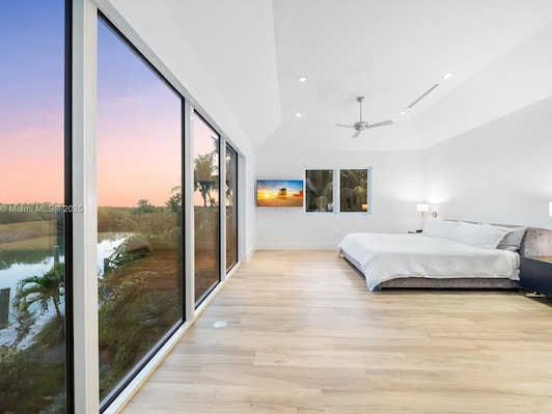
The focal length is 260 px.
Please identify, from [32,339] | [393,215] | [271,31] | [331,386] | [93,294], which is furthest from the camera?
[393,215]

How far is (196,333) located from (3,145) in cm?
205

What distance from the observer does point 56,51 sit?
3.98 feet

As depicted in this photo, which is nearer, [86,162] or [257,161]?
[86,162]

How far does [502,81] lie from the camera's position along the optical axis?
3678 mm

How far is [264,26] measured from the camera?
267cm

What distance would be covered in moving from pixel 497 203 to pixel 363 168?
3017 millimetres

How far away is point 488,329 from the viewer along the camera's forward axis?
8.16 feet

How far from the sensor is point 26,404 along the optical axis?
112 cm

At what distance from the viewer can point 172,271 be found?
2.43 meters

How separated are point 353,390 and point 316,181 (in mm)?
5673

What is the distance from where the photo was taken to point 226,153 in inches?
181

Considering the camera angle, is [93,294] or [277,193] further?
[277,193]

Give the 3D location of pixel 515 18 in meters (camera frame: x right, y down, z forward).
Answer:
(2.41, -1.90, 2.61)

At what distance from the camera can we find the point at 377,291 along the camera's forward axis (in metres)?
3.66

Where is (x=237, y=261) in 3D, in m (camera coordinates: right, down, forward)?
(-0.77, 1.11, 5.29)

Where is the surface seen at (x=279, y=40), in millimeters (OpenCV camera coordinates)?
(47, -1906, 3039)

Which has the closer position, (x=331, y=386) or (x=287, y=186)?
(x=331, y=386)

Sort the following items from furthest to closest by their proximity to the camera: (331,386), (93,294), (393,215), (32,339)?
(393,215) > (331,386) > (93,294) > (32,339)

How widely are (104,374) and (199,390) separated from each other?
0.58 meters

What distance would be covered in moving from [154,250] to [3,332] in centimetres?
112

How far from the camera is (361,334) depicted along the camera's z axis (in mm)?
2414

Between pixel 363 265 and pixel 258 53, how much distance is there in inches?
124
